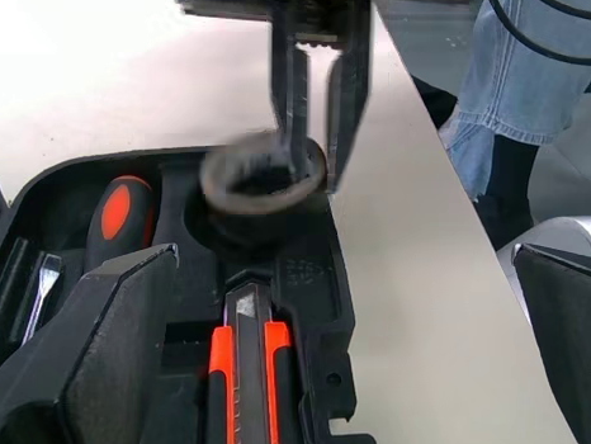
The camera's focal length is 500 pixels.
**Question:** Along the viewing direction, how far away is the spot at pixel (75, 95)?
Options: 328 millimetres | 156 millimetres
**Answer:** 328 millimetres

**Question:** What's the distance to the spot at pixel (32, 306) from the camera position?
Options: 536 millimetres | 199 millimetres | 327 millimetres | 879 millimetres
**Answer:** 199 millimetres

**Question:** The spot at pixel (415, 194) and the spot at pixel (306, 316): which is further from the camera?
Options: the spot at pixel (306, 316) | the spot at pixel (415, 194)
**Answer:** the spot at pixel (415, 194)

